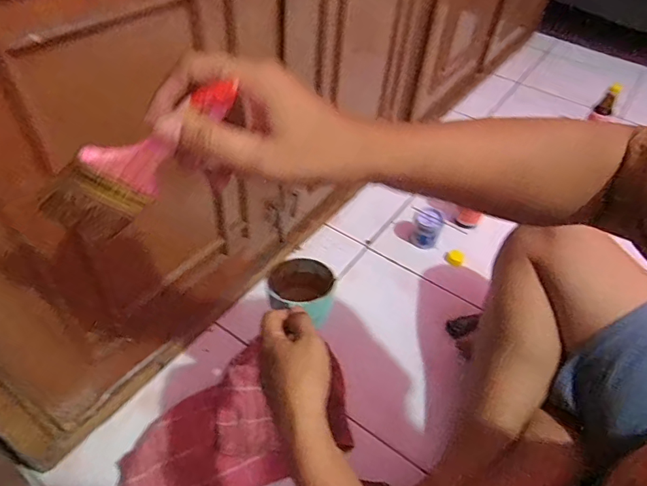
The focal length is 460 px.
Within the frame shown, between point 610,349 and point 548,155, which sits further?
point 610,349

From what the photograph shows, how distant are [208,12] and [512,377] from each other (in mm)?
567

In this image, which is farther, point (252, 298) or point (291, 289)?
point (252, 298)

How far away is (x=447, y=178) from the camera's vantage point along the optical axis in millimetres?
329

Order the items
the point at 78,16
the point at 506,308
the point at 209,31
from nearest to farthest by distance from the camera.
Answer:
the point at 78,16 → the point at 209,31 → the point at 506,308

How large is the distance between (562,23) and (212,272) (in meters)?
1.687

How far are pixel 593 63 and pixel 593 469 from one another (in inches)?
58.84

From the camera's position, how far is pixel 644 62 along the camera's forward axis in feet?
5.293

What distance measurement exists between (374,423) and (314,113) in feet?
1.681

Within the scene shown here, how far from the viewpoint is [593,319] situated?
0.591 metres

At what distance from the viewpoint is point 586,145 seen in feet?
1.140

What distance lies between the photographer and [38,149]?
0.383m

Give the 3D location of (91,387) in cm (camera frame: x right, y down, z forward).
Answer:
(-30.7, 19.0, 60.9)

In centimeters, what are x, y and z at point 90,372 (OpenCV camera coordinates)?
(-30.7, 17.1, 60.6)

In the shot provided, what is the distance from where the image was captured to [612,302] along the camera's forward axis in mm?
581

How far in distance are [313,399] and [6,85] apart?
34.3 centimetres

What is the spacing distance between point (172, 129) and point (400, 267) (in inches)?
25.27

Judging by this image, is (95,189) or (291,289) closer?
(95,189)

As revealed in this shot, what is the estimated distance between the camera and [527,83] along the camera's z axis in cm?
144.7

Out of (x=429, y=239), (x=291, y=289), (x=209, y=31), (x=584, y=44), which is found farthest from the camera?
(x=584, y=44)

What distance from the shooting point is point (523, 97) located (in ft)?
4.666

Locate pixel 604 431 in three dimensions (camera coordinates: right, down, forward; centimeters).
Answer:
(34.3, 23.0, 55.7)

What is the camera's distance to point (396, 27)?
3.337 ft
